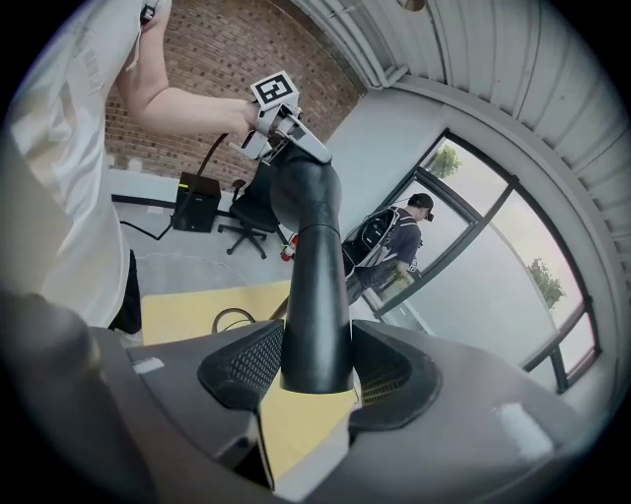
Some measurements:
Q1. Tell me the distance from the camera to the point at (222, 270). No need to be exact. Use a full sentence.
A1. The image puts the point at (222, 270) at a depth of 1.3m.

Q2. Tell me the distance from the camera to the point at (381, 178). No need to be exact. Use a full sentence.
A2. The image puts the point at (381, 178) at a depth of 1.4m.

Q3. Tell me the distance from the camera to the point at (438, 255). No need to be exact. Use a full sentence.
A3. The image puts the point at (438, 255) at a depth of 1.3m.

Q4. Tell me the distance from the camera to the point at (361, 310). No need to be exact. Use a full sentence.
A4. The image puts the point at (361, 310) at a depth of 1.6m.

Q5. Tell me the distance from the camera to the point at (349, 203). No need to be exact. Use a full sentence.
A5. The image puts the point at (349, 203) at a depth of 1.7m.

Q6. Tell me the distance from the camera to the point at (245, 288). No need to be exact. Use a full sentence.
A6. The image puts the point at (245, 288) at a depth of 0.5m.

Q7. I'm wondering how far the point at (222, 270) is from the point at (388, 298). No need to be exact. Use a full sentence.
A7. A straight line from the point at (388, 298) to the point at (222, 270) would be 1.8m long.

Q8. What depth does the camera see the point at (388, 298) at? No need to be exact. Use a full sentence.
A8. The point at (388, 298) has a depth from the camera of 1.6m.

